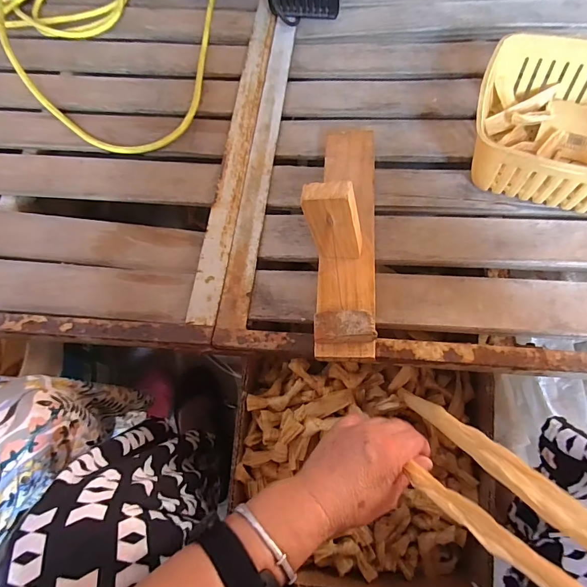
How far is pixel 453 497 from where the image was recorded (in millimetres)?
266

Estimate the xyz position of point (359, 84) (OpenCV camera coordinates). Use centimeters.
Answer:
(9.3, -28.6, 52.7)

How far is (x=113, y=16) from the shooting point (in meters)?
0.623

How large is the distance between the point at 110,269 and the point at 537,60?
21.52 inches

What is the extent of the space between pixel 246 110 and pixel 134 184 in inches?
7.00

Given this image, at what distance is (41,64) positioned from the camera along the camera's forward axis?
1.995 ft

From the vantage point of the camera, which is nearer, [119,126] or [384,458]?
[384,458]

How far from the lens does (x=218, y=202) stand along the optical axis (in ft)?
1.609

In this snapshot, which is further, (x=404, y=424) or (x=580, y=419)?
(x=580, y=419)

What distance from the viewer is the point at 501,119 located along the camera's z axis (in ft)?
1.472

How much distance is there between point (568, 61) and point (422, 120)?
0.167 metres

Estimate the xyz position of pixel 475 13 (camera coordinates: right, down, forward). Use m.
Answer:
(0.258, -0.393, 0.527)

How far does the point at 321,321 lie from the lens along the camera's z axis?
0.376 meters

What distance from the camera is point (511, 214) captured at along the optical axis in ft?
1.389

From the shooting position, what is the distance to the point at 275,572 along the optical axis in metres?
0.269

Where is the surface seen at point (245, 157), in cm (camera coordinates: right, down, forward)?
(-5.9, -17.5, 51.2)

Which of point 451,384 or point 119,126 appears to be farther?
point 119,126

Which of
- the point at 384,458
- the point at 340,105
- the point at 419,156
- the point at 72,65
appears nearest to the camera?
the point at 384,458

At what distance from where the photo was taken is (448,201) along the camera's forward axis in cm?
43.3

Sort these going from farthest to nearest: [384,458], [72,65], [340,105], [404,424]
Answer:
[72,65], [340,105], [404,424], [384,458]

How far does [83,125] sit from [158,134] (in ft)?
0.350

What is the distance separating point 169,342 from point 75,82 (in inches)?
16.75

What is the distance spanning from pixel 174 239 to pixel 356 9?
0.446m
